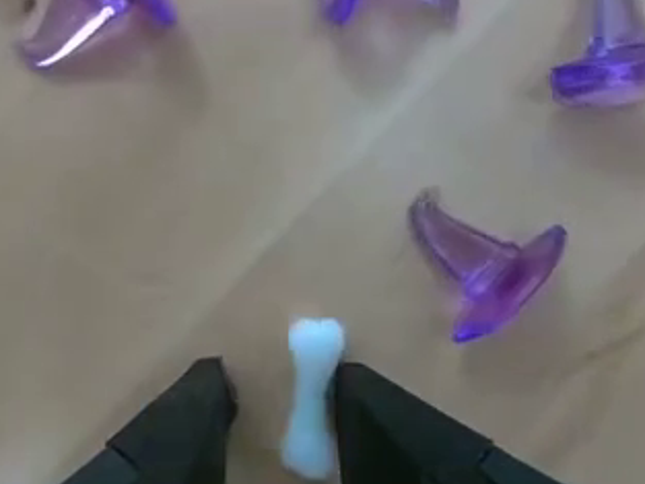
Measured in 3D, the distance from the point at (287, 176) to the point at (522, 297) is 0.045 m.
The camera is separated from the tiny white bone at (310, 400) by 0.109 m.
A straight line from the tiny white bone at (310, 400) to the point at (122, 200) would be 0.044 m long.
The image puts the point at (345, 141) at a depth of 0.110 m.
